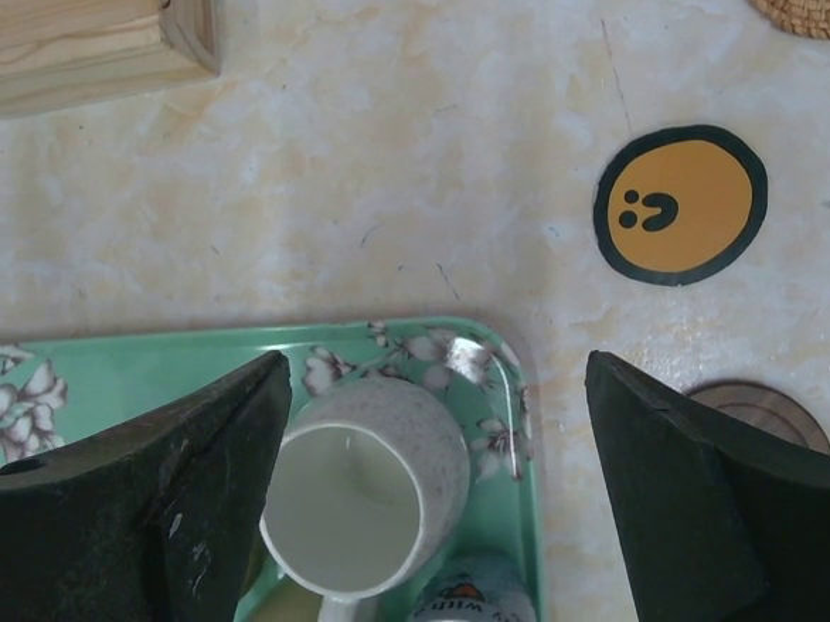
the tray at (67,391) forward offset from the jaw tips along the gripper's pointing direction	10.4 centimetres.
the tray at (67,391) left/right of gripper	Left.
